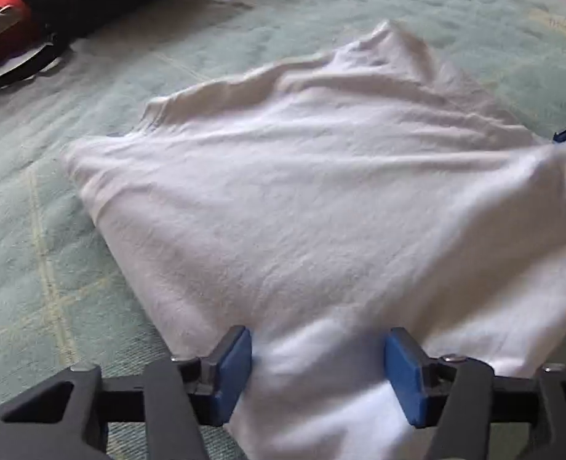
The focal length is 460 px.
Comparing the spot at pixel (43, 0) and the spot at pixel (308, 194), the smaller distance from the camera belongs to the spot at pixel (308, 194).
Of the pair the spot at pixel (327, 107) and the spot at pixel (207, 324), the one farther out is the spot at pixel (327, 107).
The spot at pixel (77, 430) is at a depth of 0.071 metres.
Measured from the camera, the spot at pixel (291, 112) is 0.285 metres away.
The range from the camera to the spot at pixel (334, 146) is 0.250 metres.
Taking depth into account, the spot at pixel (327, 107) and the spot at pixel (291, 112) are 0.023 metres apart.
